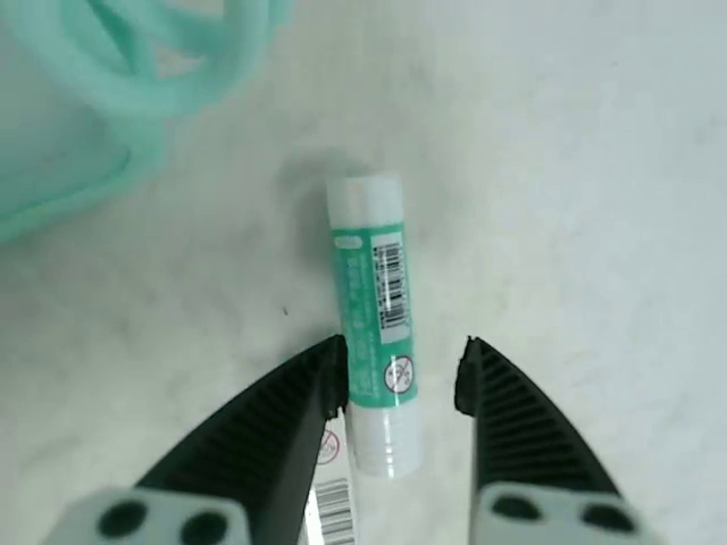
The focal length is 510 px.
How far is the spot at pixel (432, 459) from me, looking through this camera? ~18.0 cm.
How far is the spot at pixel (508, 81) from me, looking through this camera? ~16.2 cm.
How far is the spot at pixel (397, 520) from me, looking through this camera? ~18.3 cm.
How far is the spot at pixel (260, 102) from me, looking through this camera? ~14.8 cm.
